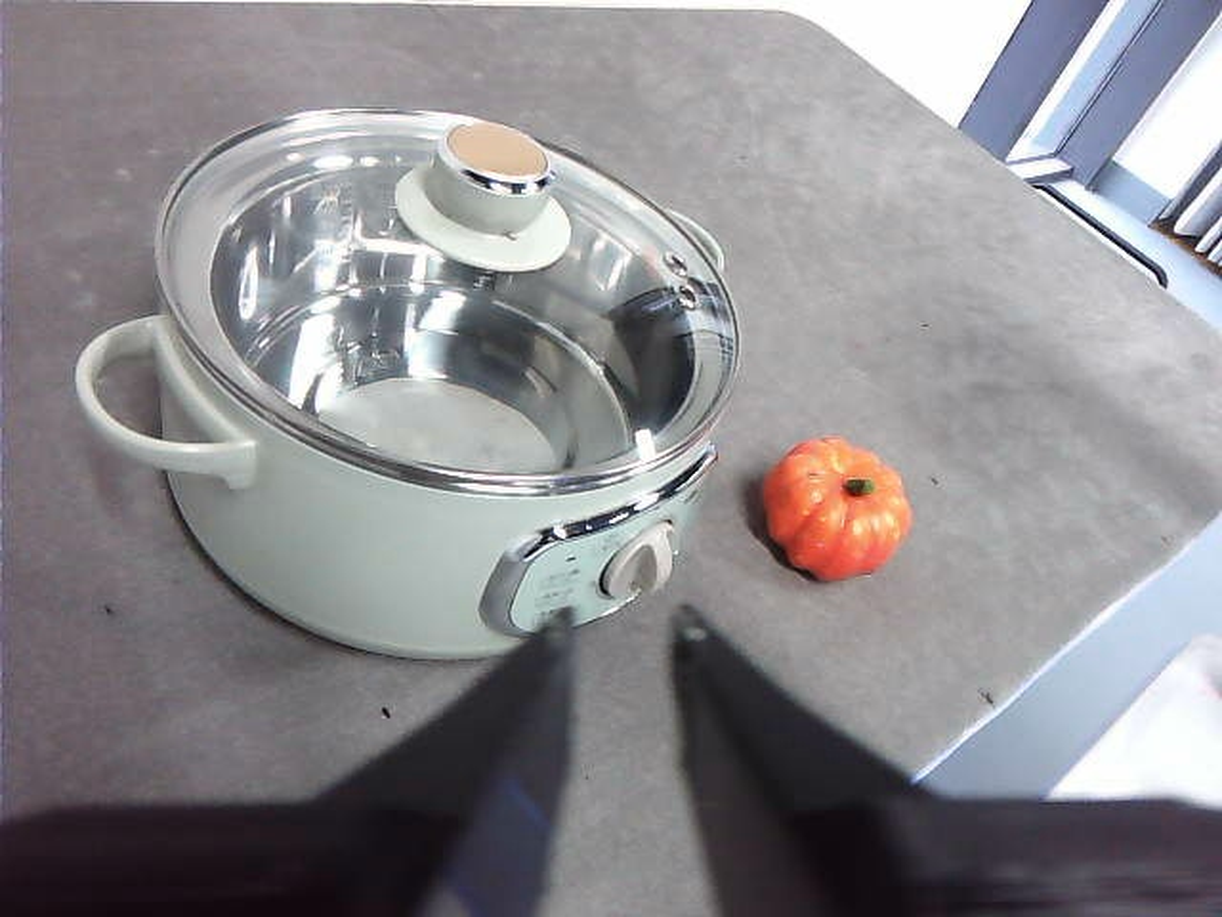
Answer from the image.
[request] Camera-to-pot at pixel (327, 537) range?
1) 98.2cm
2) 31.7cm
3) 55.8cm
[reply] 2
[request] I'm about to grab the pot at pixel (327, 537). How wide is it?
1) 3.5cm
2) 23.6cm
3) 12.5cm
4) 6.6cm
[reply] 2
